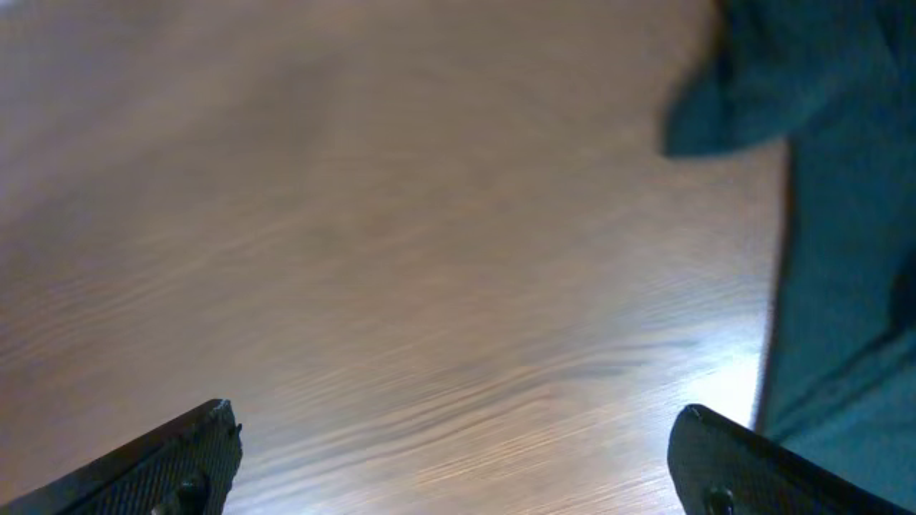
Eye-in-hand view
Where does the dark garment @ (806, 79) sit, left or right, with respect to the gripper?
Right.
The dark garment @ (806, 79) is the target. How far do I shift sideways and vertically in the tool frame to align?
196 millimeters right and 54 millimeters up.
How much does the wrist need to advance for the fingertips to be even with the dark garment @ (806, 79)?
About 205 millimeters.
